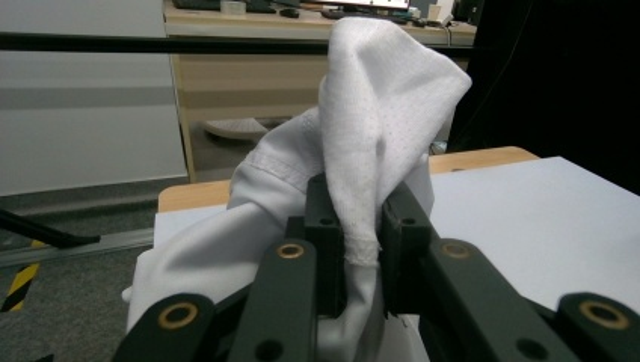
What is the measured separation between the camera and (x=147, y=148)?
1365 millimetres

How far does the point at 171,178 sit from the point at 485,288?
1.575 metres

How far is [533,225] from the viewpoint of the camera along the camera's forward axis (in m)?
0.493

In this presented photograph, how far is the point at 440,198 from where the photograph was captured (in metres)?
0.535

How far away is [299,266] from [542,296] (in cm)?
41.7

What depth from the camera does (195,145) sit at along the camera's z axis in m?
1.961

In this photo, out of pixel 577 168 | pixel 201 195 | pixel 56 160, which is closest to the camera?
pixel 201 195

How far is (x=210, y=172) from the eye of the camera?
1.721 m

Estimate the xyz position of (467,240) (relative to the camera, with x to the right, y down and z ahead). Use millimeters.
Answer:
(201, 82, 448)

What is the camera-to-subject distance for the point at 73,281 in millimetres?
1077

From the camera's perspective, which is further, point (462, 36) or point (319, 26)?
point (462, 36)

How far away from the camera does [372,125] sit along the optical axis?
0.297 feet

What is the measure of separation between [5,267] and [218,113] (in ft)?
3.018

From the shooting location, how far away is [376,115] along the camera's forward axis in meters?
0.093

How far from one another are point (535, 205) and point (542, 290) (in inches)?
8.09

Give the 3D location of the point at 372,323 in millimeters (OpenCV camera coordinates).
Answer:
(14, 38, 87)

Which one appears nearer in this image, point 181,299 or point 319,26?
point 181,299

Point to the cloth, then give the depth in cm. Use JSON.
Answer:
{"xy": [378, 128], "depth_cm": 9.2}
